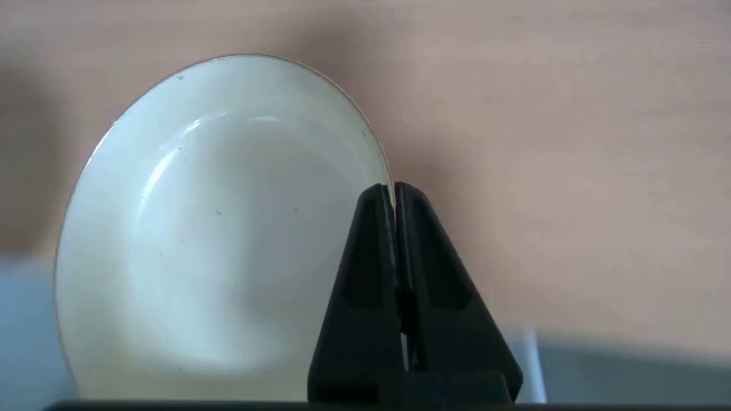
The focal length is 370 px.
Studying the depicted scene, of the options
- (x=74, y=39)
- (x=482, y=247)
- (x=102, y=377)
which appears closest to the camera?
(x=102, y=377)

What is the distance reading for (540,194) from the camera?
0.20 metres

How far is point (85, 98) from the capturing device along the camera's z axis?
0.29 meters

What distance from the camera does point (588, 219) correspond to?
0.637 feet

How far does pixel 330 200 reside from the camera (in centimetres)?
15.7

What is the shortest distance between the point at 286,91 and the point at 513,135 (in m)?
0.13

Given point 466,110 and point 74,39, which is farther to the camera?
point 74,39

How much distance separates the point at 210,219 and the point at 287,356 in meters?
0.07

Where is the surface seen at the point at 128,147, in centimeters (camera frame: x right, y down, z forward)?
(-10.8, -2.6, 16.9)

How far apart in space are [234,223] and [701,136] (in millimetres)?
243

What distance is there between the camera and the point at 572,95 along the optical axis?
0.22 metres

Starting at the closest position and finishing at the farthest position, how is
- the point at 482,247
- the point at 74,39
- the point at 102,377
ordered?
1. the point at 102,377
2. the point at 482,247
3. the point at 74,39

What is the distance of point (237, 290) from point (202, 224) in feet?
0.12

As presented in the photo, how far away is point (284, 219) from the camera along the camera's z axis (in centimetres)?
16.3

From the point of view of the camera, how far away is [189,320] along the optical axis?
0.544 feet

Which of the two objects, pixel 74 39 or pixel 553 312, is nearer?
pixel 553 312

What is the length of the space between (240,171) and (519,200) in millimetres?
146

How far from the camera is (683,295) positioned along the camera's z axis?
6.94 inches

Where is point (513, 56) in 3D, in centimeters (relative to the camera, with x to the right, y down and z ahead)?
(9.2, -9.2, 23.1)

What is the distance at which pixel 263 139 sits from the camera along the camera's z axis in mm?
168

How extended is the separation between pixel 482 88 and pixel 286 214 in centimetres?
14.6

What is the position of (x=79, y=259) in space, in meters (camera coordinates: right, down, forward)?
(-0.123, 0.024, 0.159)

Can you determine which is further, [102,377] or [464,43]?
[464,43]
